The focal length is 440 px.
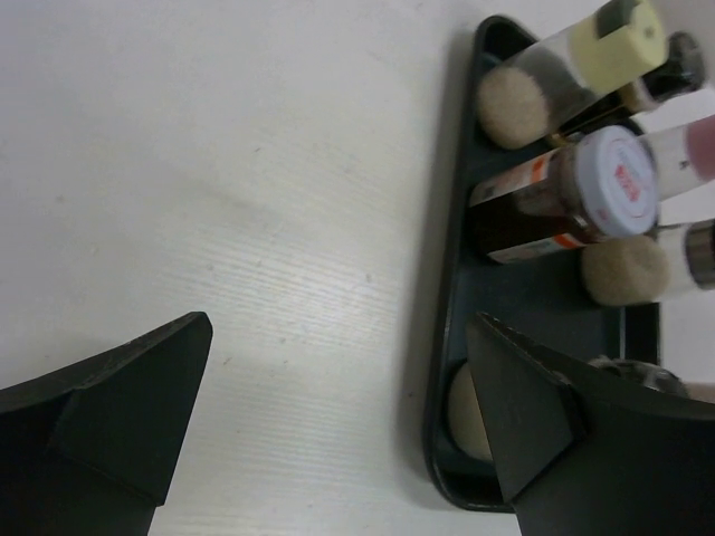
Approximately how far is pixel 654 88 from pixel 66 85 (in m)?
0.350

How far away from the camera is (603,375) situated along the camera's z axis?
89 millimetres

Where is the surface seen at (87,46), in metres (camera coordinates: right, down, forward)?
(-0.120, -0.104, 0.197)

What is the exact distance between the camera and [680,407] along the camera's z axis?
2.61 inches

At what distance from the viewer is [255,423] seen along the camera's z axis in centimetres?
20.9

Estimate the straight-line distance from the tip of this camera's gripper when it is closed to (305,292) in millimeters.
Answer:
85

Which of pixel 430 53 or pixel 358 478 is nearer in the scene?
pixel 358 478

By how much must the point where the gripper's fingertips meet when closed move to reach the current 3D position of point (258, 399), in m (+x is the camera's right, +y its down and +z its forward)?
(-0.039, 0.044, 0.062)

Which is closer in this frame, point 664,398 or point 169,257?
point 664,398

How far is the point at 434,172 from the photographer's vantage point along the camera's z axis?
29.5cm

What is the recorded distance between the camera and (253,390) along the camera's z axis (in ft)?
0.690

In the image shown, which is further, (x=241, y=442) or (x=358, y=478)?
(x=358, y=478)

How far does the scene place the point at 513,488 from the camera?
0.107 metres

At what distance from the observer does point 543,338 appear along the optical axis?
0.325m

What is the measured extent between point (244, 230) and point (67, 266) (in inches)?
3.09

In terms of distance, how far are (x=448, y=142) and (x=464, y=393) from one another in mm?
171

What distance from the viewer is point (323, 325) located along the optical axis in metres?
0.235

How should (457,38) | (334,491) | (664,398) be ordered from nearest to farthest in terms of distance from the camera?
(664,398) < (334,491) < (457,38)

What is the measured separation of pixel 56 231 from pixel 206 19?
13.5 centimetres

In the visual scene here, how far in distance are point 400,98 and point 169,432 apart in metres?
0.249

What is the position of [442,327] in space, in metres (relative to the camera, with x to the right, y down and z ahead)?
(0.055, 0.032, 0.258)

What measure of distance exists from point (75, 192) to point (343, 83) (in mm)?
163

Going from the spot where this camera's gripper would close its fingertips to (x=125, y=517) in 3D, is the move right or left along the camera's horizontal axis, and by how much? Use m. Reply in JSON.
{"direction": "left", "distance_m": 0.045}

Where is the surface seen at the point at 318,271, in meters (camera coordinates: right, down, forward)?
(-0.017, -0.001, 0.239)

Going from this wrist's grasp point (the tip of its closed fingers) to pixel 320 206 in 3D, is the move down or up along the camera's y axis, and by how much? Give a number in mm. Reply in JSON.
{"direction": "up", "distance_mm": 55}

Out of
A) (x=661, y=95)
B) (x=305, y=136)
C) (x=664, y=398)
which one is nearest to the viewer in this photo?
(x=664, y=398)

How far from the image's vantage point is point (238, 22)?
0.781 ft
